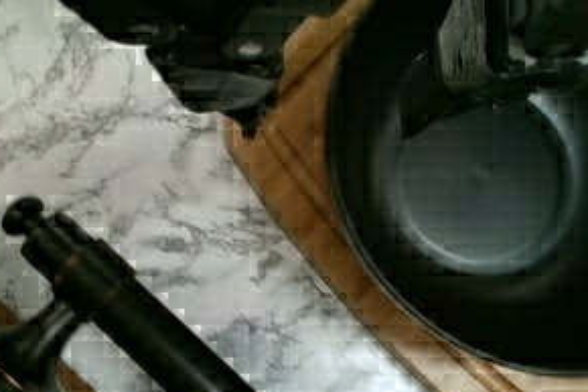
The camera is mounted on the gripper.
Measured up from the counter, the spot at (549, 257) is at 0.020 metres.
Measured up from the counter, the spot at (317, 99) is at 0.019 metres.
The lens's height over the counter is 0.303 metres.
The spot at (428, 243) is 0.018 metres above the counter.
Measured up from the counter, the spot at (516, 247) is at 0.016 metres.
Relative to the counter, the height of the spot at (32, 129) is 0.000 metres.
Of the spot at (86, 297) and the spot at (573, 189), the spot at (86, 297) is higher.
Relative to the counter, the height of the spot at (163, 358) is 0.087 metres.
